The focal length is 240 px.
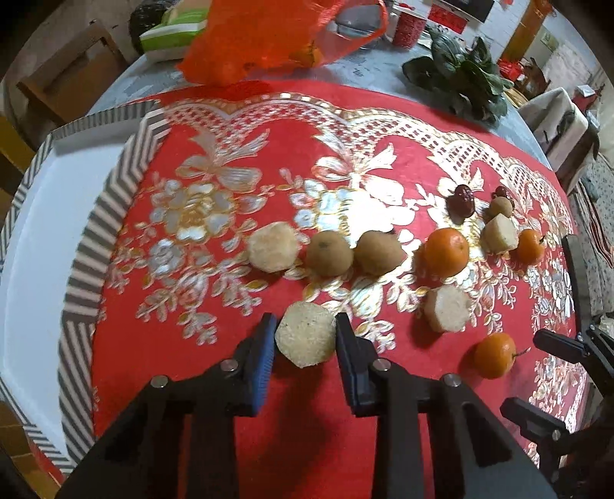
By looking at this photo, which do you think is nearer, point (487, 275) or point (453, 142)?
point (487, 275)

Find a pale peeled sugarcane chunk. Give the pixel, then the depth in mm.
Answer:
(306, 339), 111 mm

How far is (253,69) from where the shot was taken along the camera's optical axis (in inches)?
7.53

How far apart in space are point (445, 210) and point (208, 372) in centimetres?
19.0

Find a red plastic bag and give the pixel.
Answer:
[276, 42]

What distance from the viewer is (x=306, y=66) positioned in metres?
0.206

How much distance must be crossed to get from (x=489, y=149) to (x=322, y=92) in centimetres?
21.4

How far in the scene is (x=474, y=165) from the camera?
0.611ft

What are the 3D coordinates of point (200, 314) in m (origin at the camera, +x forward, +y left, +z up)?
(0.127, 0.062, -0.033)

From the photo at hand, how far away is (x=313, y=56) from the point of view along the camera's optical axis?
19.3 centimetres

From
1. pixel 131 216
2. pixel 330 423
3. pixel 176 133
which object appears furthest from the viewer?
pixel 176 133

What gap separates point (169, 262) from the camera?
0.135 m

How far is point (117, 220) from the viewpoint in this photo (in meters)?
0.130

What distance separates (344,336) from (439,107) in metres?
0.295

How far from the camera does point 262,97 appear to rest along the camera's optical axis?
186mm

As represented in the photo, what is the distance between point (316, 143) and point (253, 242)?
101 millimetres

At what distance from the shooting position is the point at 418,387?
6.8cm

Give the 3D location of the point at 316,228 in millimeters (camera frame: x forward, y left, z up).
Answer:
(149, -7, 18)

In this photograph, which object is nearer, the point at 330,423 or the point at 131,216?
the point at 330,423
